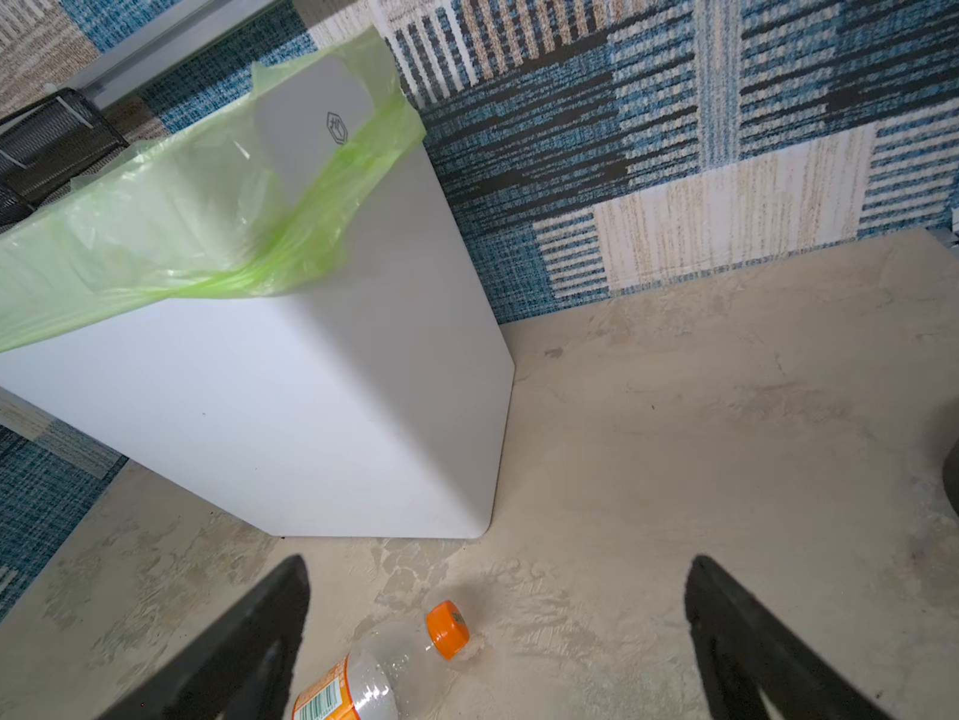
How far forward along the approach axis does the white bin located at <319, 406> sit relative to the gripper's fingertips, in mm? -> 131 millimetres
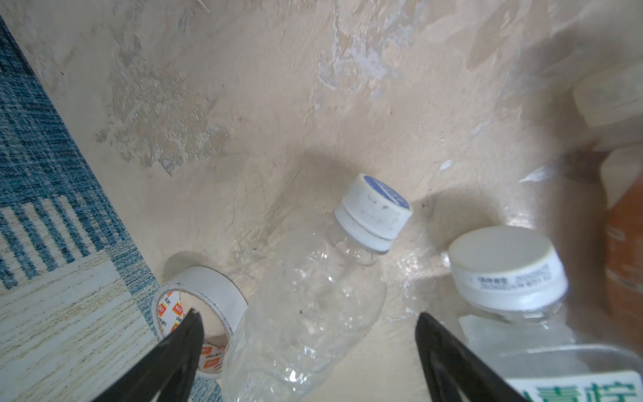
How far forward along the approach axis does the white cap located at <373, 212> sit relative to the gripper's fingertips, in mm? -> 23 millimetres
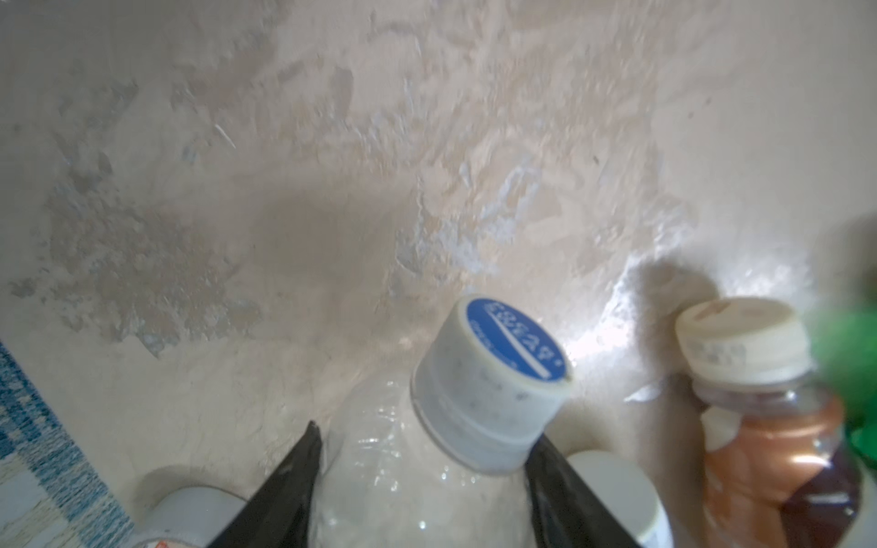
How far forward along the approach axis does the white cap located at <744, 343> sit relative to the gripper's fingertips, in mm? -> 15 millimetres
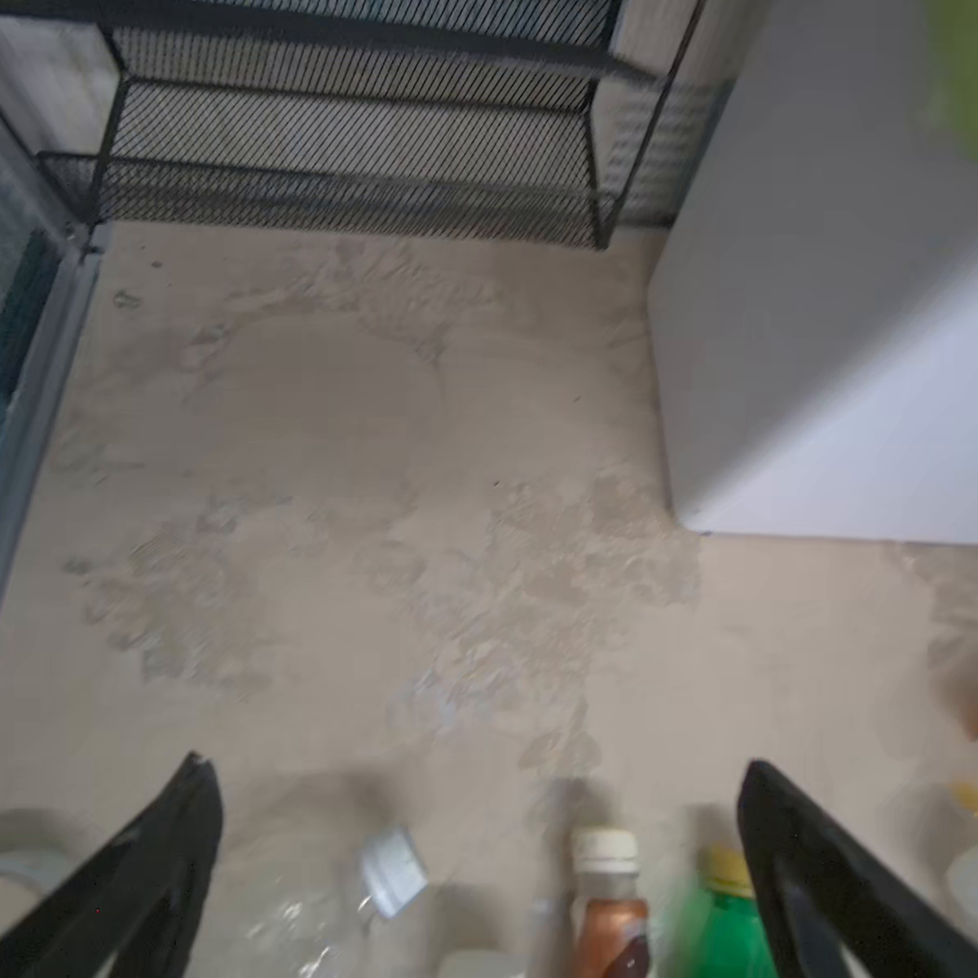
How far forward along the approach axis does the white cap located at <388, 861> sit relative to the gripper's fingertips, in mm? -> 86 millimetres
